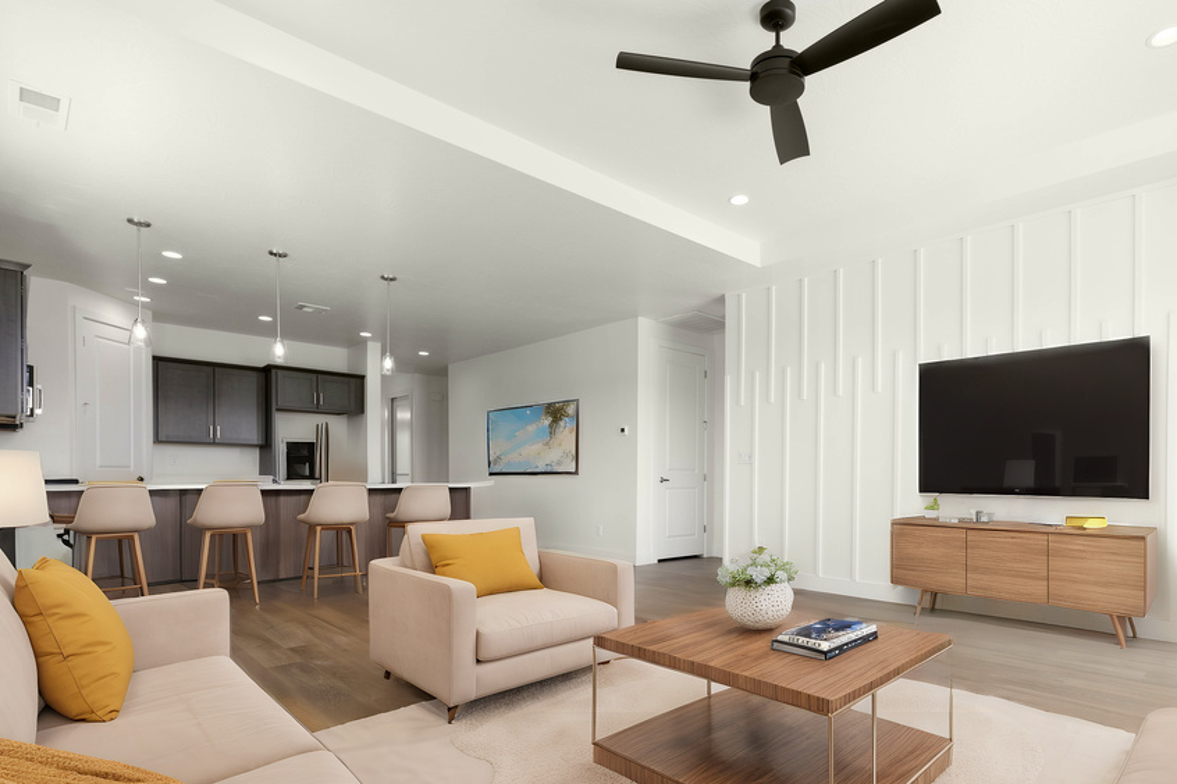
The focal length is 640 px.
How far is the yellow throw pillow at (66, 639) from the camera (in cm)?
153.8
